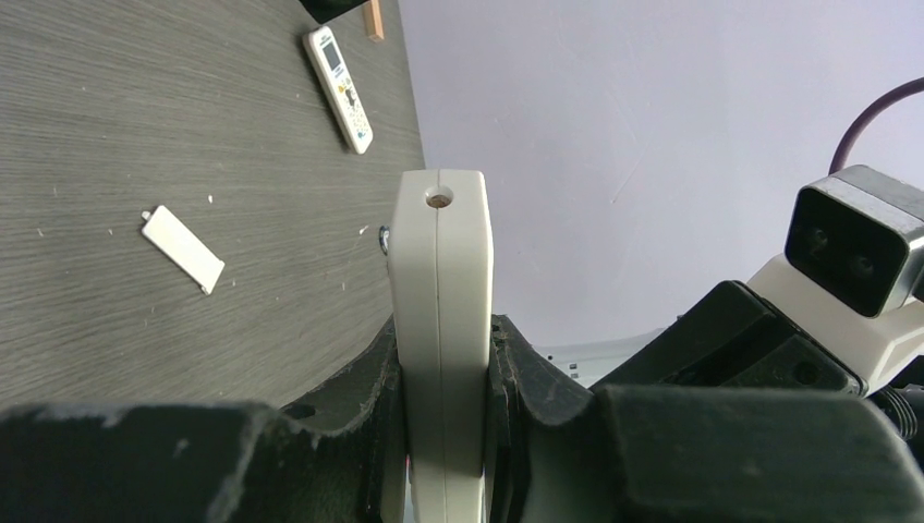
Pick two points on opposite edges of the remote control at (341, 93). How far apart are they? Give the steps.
Actual size ~ 12.8 cm
Endpoints: (314, 30), (365, 147)
Size in the image = sqrt((365 - 314)**2 + (147 - 30)**2) = 128 px
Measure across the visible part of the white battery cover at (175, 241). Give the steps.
Actual size ~ 6.1 cm
Endpoints: (149, 216), (217, 280)
Size in the image = sqrt((217 - 149)**2 + (280 - 216)**2) = 93 px
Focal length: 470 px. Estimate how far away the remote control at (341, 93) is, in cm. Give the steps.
Distance = focal length * actual size / size in the image = 470 * 12.8 / 128 = 47.0 cm
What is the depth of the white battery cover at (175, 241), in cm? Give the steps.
Distance = focal length * actual size / size in the image = 470 * 6.1 / 93 = 30.8 cm
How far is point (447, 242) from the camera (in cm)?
8.5
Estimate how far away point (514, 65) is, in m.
0.80
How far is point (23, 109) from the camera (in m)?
0.22
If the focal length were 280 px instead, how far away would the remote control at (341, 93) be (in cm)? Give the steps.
Distance = focal length * actual size / size in the image = 280 * 12.8 / 128 = 28.0 cm
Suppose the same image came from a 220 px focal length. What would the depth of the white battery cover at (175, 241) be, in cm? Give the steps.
Distance = focal length * actual size / size in the image = 220 * 6.1 / 93 = 14.4 cm
